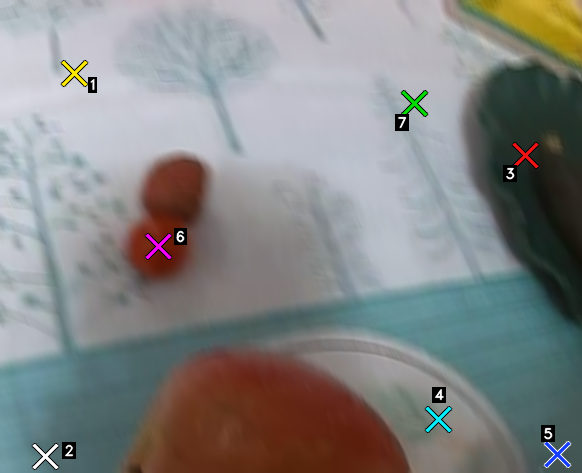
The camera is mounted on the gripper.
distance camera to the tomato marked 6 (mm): 210
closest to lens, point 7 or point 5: point 5
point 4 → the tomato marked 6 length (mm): 146
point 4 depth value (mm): 232
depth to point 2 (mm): 176
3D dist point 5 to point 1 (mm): 331
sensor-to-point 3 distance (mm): 337
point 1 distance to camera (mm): 275
